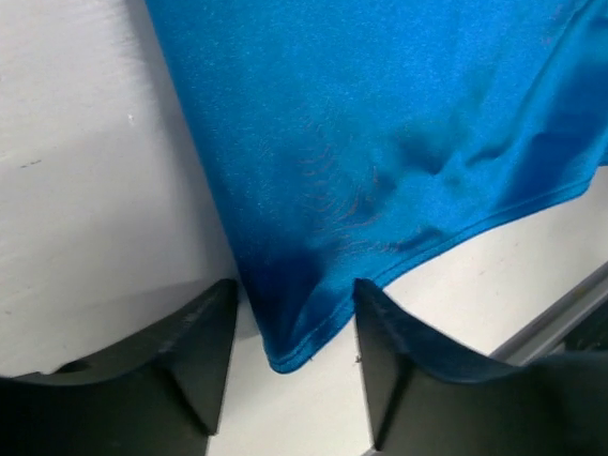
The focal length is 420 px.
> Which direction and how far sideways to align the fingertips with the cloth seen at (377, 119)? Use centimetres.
3.1 right
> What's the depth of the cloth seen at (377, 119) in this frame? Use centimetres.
15.5
